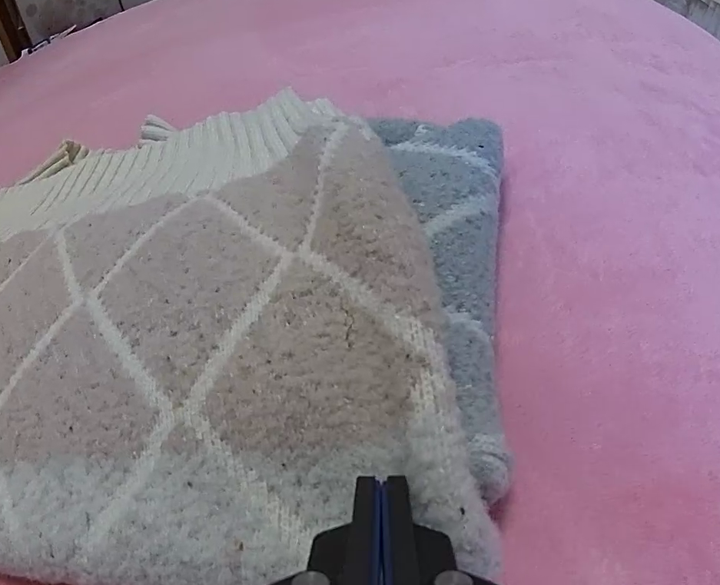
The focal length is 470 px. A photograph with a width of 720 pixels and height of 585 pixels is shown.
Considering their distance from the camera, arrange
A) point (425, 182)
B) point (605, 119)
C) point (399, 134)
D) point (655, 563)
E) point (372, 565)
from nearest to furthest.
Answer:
point (372, 565) < point (655, 563) < point (425, 182) < point (399, 134) < point (605, 119)

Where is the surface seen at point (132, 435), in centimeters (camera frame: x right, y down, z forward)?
(-6.9, 4.0, 12.5)

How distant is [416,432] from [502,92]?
0.813ft

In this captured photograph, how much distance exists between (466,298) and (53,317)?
15.6cm

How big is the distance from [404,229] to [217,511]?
0.102 m

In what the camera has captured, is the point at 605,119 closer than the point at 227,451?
No

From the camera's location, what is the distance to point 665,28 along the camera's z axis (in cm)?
38.9

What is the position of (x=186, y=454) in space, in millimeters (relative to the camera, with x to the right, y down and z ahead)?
(-49, 44, 120)

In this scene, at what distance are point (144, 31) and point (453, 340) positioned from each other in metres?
0.928

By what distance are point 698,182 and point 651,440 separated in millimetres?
158

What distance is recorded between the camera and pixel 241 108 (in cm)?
32.1

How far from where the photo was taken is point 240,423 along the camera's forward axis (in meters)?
0.124

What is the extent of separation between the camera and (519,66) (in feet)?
1.010

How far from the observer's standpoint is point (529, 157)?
22.4 centimetres

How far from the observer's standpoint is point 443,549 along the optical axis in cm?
8.4

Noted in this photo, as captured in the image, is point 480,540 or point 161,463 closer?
point 480,540

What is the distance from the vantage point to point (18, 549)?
0.348ft

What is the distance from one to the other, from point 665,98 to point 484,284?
0.815 feet

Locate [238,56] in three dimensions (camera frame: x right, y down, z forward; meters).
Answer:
(-0.123, -0.243, 0.427)

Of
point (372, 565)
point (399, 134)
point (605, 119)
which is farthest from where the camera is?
point (605, 119)

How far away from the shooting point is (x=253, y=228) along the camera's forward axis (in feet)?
0.575

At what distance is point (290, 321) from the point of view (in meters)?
0.142

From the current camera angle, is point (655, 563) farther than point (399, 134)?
No
